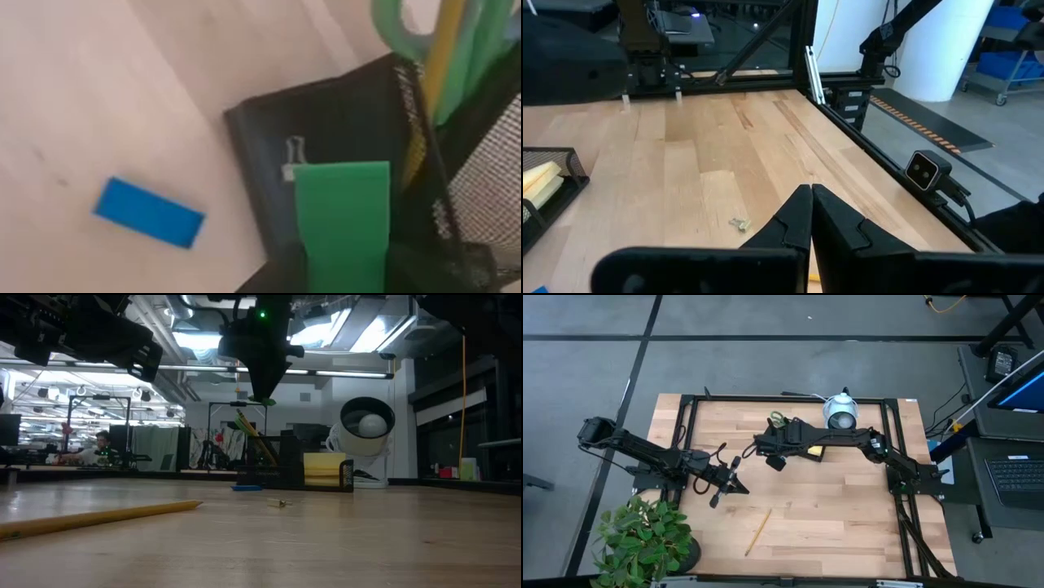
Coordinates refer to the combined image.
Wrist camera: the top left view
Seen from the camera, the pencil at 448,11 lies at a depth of 0.149 m.
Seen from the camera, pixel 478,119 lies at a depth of 0.188 m.
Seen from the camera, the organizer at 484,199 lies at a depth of 0.200 m.
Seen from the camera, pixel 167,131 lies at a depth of 0.247 m.
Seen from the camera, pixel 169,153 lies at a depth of 0.247 m.
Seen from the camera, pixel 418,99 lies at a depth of 0.175 m.
